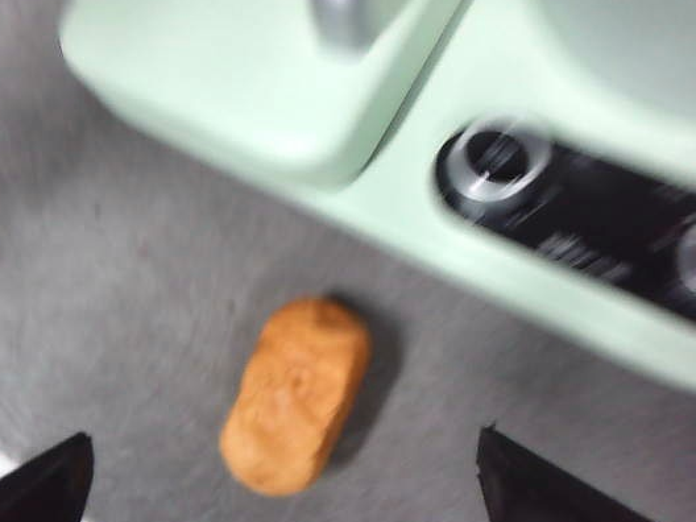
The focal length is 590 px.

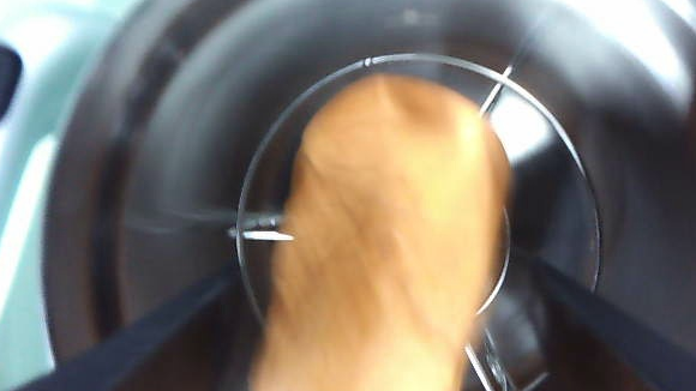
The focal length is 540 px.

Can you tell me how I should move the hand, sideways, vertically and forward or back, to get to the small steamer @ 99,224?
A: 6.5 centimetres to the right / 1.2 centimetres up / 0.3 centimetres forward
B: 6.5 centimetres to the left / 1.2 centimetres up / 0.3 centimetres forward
B
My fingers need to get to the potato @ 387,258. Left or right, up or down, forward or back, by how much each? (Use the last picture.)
0.0 centimetres to the left / 1.1 centimetres up / 0.9 centimetres back
